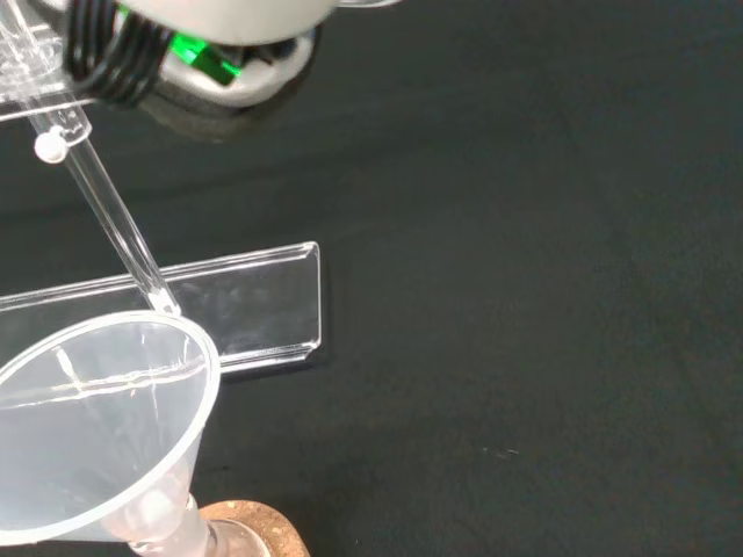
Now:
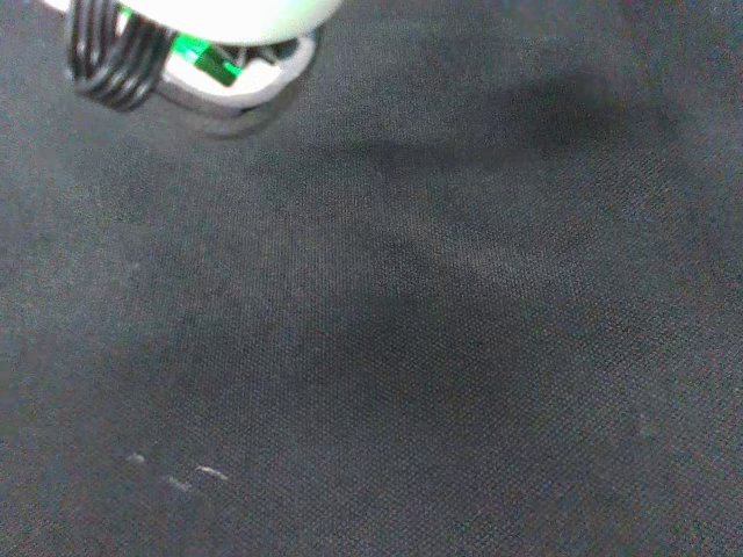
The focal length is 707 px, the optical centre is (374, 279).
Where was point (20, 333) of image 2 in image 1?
[420, 408]
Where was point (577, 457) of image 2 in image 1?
[653, 434]
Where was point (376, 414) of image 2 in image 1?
[575, 426]
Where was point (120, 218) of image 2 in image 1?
[447, 362]
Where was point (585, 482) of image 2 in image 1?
[657, 442]
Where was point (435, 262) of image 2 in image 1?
[586, 372]
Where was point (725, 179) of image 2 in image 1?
[695, 335]
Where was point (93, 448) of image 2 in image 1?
[466, 445]
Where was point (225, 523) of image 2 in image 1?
[526, 465]
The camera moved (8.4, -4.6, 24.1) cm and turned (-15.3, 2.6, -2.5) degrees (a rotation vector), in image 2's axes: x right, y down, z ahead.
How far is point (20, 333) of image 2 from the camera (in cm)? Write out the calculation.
Same point in image 1: (420, 408)
Lens distortion: small
With the camera's turn undone = (420, 408) rotated by (15.3, -2.6, 2.5) degrees = (386, 219)
Disparity in x = 386 − 20 = 366 px
Pixels from centre = 386 − 374 = 12 px
Depth = (focal length × move right − pixels from centre × move ahead) ÷ disparity = (707 × 8.4 − 12 × 24.1) ÷ 366 = (5938.8 − 289.2) ÷ 366 = 5649.6 ÷ 366 = 15.4 cm
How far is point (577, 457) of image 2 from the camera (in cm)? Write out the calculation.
Same point in image 1: (653, 434)
Lens distortion: small
With the camera's turn undone = (653, 434) rotated by (15.3, -2.6, 2.5) degrees = (608, 253)
Disparity in y = 253 − 457 = -204 px
Pixels from centre = 253 − 279 = -26 px
Depth = (focal length × move down − pixels from centre × move ahead) ÷ disparity = (707 × (-4.6) − (-26) × 24.1) ÷ (-204) = (-3252.2 − (-626.6)) ÷ (-204) = -2625.6 ÷ (-204) = 12.9 cm
